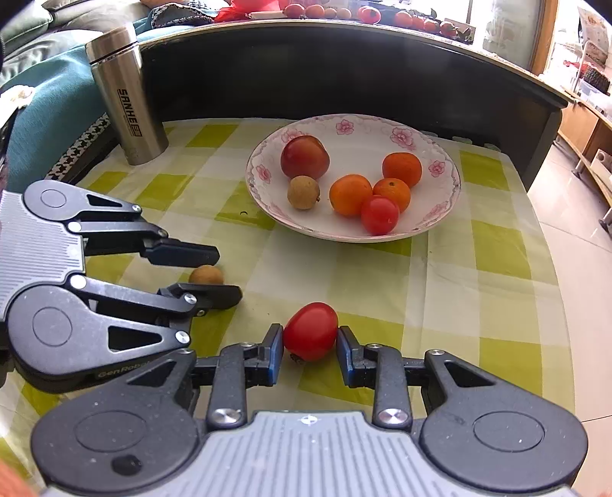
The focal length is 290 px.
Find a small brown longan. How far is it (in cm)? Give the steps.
Location: (303, 192)
Edge pixels: (303, 175), (303, 210)
Size in the image = 210 − 175 = 35 px
True size ≈ 2.8 cm
Distance from the camera = focal length × true size ÷ size in the image = 290 × 2.8 ÷ 35 = 23.2 cm
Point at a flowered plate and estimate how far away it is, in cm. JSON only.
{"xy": [448, 168], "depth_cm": 22.2}
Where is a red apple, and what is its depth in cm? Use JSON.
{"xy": [305, 157], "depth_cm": 22.7}
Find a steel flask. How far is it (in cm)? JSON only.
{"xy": [126, 92], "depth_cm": 23.2}
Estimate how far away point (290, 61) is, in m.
0.273
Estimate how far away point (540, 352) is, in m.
0.148
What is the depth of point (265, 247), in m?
0.221
